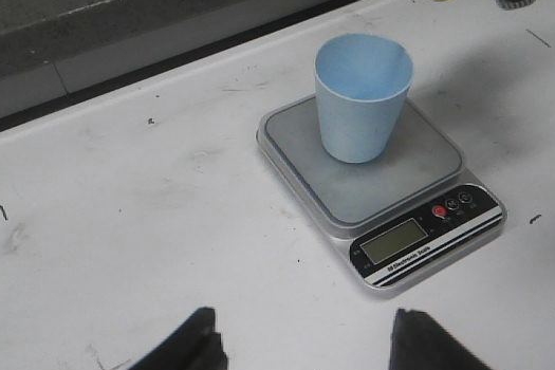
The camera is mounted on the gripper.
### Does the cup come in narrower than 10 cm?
yes

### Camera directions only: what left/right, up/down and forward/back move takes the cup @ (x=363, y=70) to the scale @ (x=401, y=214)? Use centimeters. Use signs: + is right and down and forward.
[3.2, 11.7, 0.7]

